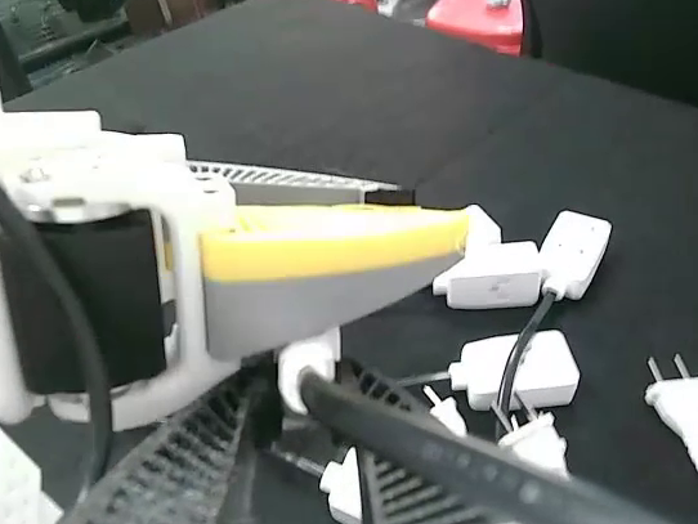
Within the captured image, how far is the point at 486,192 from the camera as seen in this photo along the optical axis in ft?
1.238

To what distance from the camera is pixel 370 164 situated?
413 mm

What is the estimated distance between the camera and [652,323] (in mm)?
295

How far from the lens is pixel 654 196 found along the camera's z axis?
35.5 centimetres

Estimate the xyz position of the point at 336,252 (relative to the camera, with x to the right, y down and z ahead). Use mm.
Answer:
(-2, -2, 106)

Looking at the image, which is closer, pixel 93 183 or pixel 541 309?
pixel 93 183

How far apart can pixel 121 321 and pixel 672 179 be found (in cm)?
35.8

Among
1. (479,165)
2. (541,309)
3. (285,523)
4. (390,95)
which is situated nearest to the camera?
(285,523)

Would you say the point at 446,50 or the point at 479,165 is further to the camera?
the point at 446,50

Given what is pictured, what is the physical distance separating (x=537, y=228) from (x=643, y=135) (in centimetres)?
11.4

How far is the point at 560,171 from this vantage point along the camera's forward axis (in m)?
0.382

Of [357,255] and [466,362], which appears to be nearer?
[357,255]

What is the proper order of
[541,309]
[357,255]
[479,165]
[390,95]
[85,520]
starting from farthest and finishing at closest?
1. [390,95]
2. [479,165]
3. [541,309]
4. [357,255]
5. [85,520]

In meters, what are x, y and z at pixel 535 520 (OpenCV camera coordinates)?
(0.023, 0.032, 0.072)

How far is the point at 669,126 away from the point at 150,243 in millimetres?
396

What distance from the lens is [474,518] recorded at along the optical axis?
0.082 m

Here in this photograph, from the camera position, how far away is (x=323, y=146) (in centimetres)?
43.4

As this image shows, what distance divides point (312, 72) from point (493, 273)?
28.3cm

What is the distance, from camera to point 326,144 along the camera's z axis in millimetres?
435

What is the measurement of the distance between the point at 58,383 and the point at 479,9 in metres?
1.154

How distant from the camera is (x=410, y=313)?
318 millimetres

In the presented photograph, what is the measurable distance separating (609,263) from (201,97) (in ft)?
1.167

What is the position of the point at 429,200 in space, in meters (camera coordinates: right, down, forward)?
(0.052, -0.040, 0.379)
